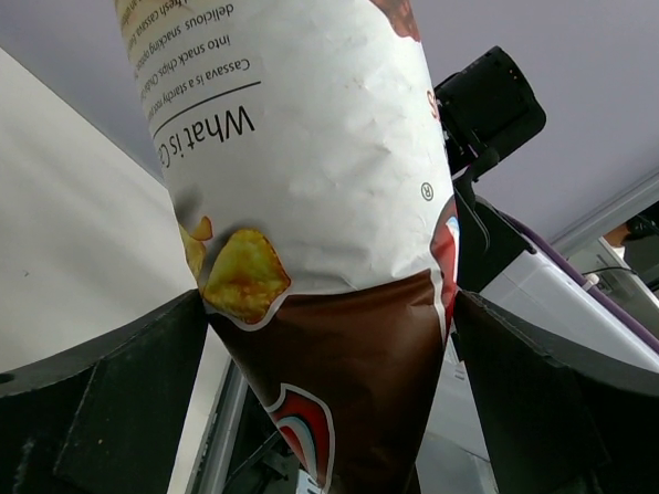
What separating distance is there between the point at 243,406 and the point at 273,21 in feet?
1.24

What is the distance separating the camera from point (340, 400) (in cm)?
11.0

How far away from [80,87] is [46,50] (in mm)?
53

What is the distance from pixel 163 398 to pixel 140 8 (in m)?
0.10

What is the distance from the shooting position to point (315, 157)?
104 millimetres

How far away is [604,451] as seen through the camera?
69 mm

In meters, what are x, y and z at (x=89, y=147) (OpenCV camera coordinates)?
(-0.273, -0.113, 0.492)

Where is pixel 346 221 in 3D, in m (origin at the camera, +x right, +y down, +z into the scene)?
(0.004, -0.006, 0.104)

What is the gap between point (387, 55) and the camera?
109 millimetres

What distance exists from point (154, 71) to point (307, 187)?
2.07 inches

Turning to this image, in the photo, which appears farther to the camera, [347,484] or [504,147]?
[504,147]

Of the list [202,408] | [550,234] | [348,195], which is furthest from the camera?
[550,234]

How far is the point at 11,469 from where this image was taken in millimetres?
63

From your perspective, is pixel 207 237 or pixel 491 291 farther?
pixel 491 291

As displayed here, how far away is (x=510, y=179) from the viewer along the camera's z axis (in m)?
0.63

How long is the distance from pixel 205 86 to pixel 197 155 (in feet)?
0.06

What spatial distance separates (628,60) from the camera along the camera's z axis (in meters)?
0.55

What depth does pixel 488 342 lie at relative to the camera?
12.2cm

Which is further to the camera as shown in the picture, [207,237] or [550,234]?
[550,234]

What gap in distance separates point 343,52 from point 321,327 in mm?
68

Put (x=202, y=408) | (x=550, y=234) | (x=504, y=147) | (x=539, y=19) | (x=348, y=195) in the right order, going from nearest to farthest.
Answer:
1. (x=348, y=195)
2. (x=504, y=147)
3. (x=202, y=408)
4. (x=539, y=19)
5. (x=550, y=234)

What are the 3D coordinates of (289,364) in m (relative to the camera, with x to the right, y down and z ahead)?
(-0.010, 0.030, 0.111)

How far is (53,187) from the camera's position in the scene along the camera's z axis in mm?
413
